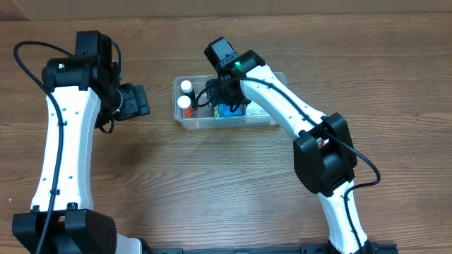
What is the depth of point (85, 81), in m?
0.467
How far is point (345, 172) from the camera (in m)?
0.559
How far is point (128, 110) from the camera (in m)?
0.652
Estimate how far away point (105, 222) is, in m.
0.454
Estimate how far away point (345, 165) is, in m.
0.552
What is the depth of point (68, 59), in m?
0.485
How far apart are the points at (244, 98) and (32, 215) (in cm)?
54.4
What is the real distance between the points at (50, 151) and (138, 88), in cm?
28.8
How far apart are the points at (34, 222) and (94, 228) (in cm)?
6.9
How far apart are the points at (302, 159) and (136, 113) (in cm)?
34.4
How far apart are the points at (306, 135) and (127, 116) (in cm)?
36.0
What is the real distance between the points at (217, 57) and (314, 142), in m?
0.316
